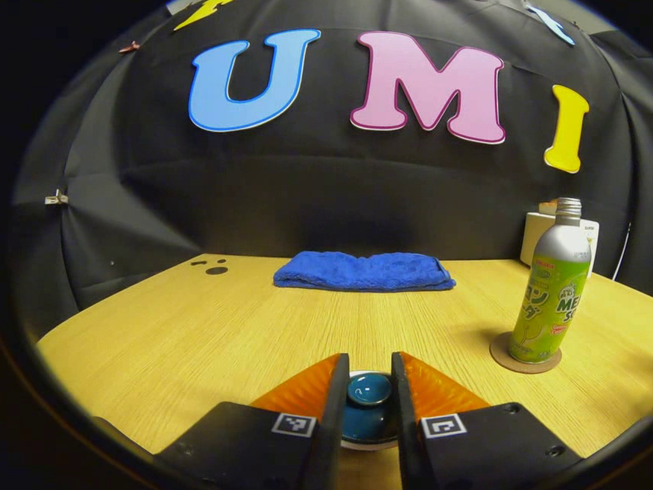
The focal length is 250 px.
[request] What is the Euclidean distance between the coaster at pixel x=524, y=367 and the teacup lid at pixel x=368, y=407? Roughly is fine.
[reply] approximately 193 mm
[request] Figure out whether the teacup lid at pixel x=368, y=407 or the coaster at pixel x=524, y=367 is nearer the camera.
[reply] the teacup lid
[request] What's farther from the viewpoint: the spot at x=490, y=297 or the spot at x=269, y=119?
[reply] the spot at x=269, y=119
